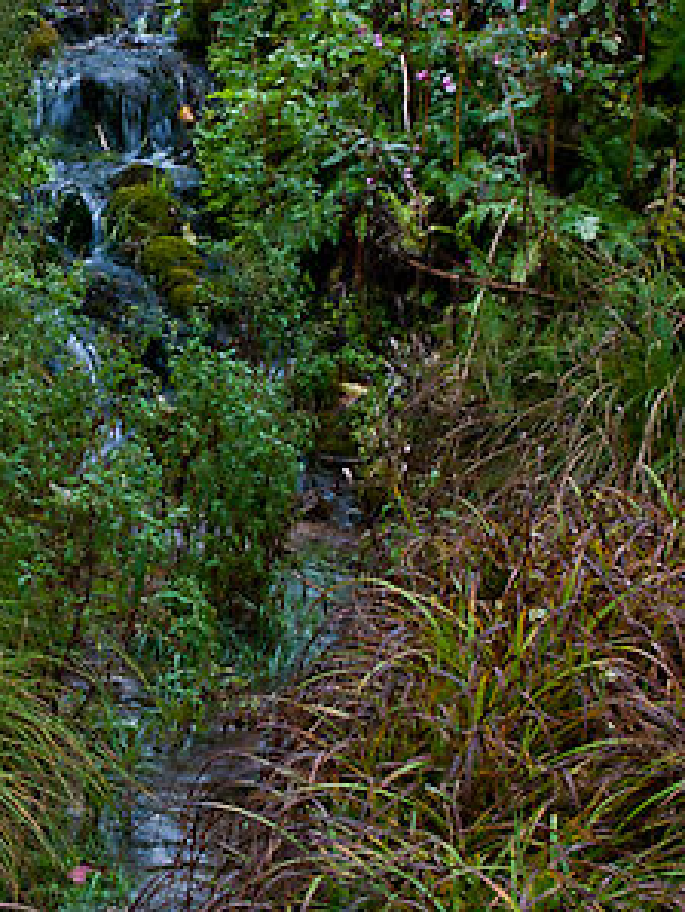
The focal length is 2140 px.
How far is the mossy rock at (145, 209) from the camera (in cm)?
727.3
